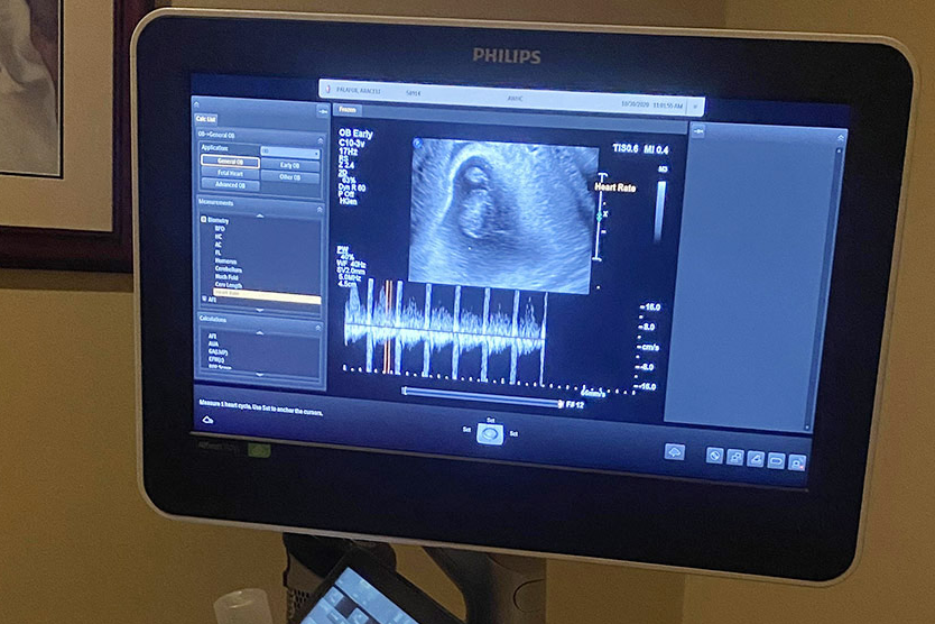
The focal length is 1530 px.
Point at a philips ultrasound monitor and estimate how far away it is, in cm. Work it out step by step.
Position in the image: (519, 285)
Opposite edges: (138, 251), (883, 313)
Apparent span = √((883 - 138)² + (313 - 251)²) = 748 px
Real span ≈ 53.3 cm
Depth = focal length × real span / apparent span = 1530 × 53.3 / 748 = 109.0 cm
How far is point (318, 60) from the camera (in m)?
1.09
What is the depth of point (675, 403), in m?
1.08
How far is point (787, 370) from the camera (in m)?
1.06
